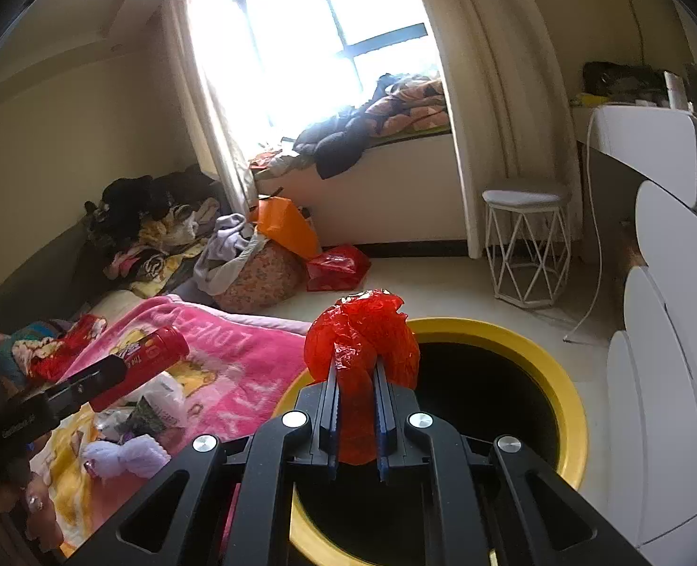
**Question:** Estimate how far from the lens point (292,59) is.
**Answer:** 1890 mm, roughly.

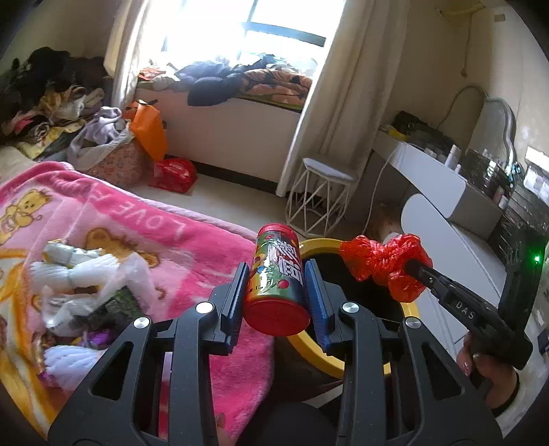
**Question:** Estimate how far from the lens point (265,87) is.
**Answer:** 1201 mm, roughly.

